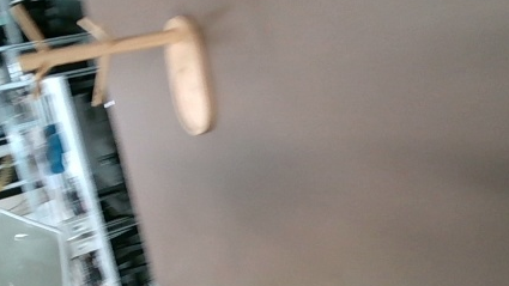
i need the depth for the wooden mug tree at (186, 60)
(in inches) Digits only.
33.8

